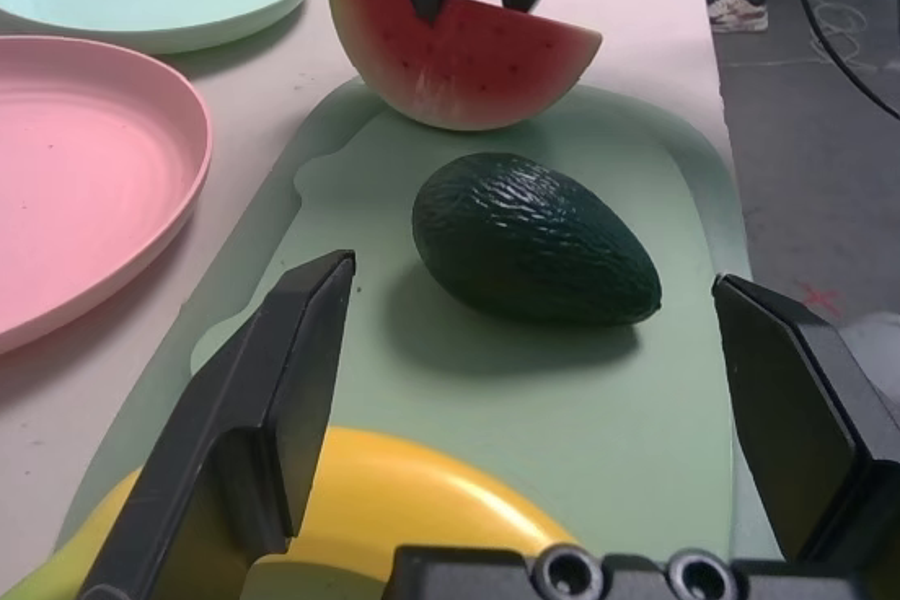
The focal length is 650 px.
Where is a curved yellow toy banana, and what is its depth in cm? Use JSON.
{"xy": [388, 493], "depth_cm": 16.7}
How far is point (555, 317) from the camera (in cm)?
24.2
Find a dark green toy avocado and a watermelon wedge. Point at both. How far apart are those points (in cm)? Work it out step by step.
Dark green toy avocado: at (511, 233), depth ~ 22.8 cm
Watermelon wedge: at (489, 66), depth ~ 29.9 cm
Gap in the image plane ~ 8.0 cm
Depth gap = 29.9 - 22.8 = 7.1 cm
Distance = sqrt(gap in the image plane**2 + depth gap**2) = sqrt(8.0**2 + 7.1**2) = 10.7 cm
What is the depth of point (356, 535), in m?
0.162
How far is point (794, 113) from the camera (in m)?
1.838
